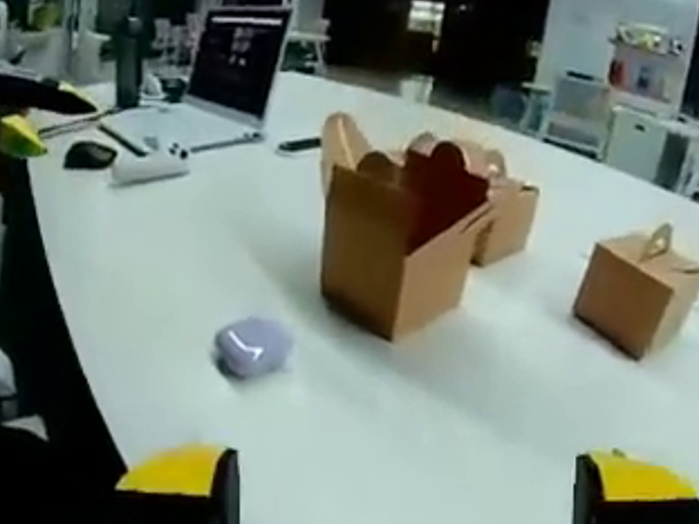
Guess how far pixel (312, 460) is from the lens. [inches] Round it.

11 inches

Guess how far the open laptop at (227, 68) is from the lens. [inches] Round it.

37 inches

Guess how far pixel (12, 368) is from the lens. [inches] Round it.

20 inches

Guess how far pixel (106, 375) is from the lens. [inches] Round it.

12 inches

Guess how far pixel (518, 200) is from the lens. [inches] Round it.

20 inches

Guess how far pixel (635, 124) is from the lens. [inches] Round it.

105 inches

